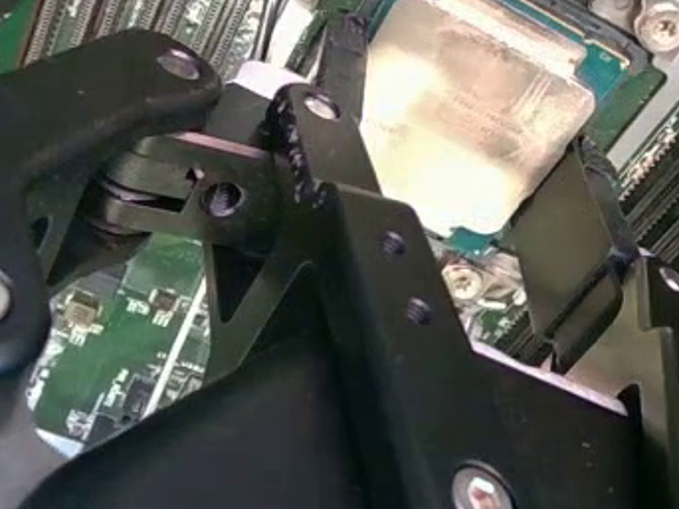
Q: What is the distance between the camera and the cpu @ x=478, y=100, in mm? Use a full sentence.
A: Along the camera's viewing axis, the cpu @ x=478, y=100 is 138 mm out.
Q: How far from the camera would you say the point at x=416, y=199 is, in mm? Use a full sentence.
A: The point at x=416, y=199 sits 154 mm from the camera.
Q: distance camera the point at x=22, y=256
I need it in mm. Use a full sentence.
A: The range from the camera to the point at x=22, y=256 is 68 mm.
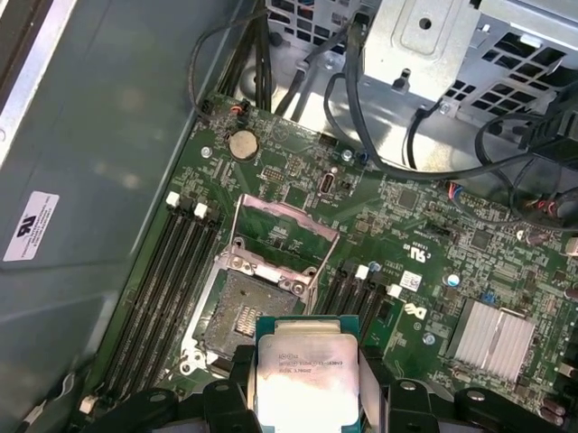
Q: What is the distance between the camera and the point at x=273, y=324, in mm? Use a full sentence.
A: Along the camera's viewing axis, the point at x=273, y=324 is 158 mm out.
Q: How far from the camera would you say the finned heat sink @ x=491, y=339 is, in mm? Use a full sentence.
A: The finned heat sink @ x=491, y=339 sits 236 mm from the camera.
Q: distance camera the point at x=460, y=399
I need it in mm. Use a full sentence.
A: The range from the camera to the point at x=460, y=399 is 104 mm.
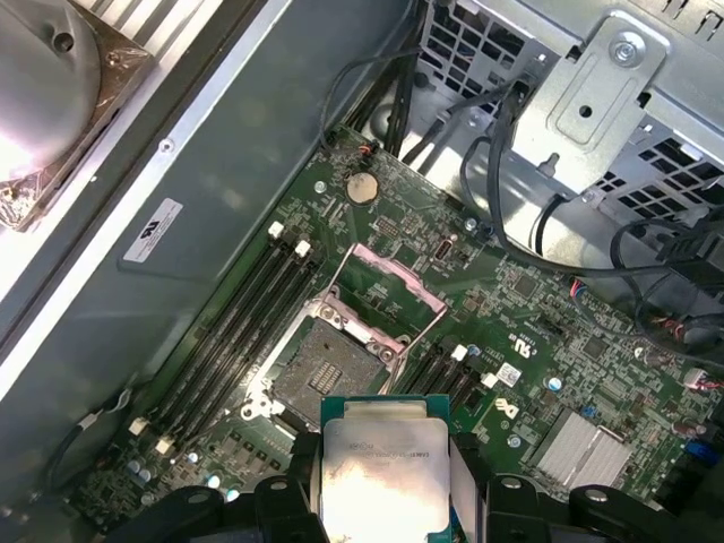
Q: What is the distance between the camera and the cpu cover @ x=389, y=285, in mm? Use a full sentence.
A: Along the camera's viewing axis, the cpu cover @ x=389, y=285 is 290 mm out.
Q: How far from the camera would you say the point at x=623, y=481 is, in mm? Use a full sentence.
A: The point at x=623, y=481 sits 280 mm from the camera.
Q: distance camera the point at x=696, y=438
I need it in mm. Use a full sentence.
A: The range from the camera to the point at x=696, y=438 is 279 mm.
